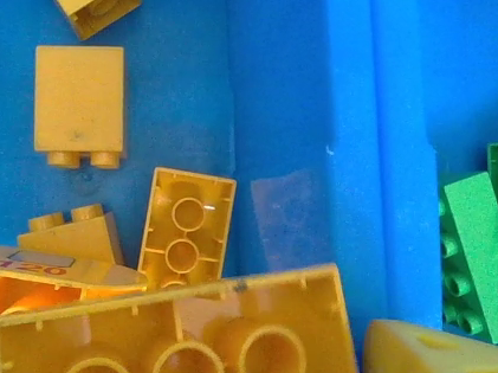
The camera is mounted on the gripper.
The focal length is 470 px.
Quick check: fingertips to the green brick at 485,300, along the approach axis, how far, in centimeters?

6.8

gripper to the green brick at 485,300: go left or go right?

right

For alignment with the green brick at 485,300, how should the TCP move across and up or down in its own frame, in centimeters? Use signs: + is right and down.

[10.9, 4.6]

